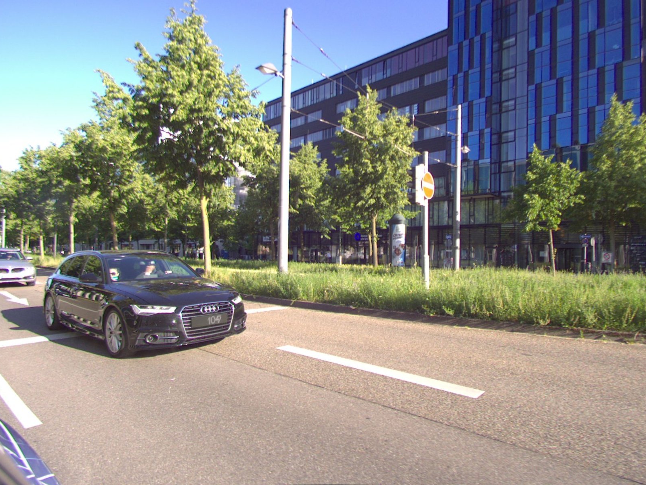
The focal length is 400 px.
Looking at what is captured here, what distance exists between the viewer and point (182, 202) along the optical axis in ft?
153

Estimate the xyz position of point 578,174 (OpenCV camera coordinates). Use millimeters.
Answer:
(10508, -2691, 16292)

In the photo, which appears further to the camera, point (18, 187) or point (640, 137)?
point (18, 187)

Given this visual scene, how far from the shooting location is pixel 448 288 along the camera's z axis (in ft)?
30.1

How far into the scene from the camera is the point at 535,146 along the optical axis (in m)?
17.1

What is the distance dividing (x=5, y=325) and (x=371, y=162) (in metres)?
18.9

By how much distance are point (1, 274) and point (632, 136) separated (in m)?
33.3

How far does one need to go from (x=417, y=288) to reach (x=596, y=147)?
23984mm

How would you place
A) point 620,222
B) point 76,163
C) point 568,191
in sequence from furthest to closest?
1. point 620,222
2. point 76,163
3. point 568,191

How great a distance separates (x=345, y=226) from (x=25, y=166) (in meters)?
29.3

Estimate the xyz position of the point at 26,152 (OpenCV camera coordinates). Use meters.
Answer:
(-26.60, -7.78, 36.75)

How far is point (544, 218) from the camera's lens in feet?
54.3

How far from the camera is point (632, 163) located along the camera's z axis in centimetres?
2330

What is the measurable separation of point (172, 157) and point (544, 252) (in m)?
37.5

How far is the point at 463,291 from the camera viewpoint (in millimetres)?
7911

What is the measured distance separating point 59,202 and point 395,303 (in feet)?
107

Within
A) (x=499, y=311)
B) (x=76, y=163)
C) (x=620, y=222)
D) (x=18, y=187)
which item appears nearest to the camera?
(x=499, y=311)

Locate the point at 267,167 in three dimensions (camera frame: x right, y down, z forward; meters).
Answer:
(-4.12, -5.42, 29.95)

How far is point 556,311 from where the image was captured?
696cm

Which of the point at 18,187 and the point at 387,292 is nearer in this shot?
the point at 387,292

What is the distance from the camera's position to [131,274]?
7.38 m

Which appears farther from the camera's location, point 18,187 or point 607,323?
point 18,187

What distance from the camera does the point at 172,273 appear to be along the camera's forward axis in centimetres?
760
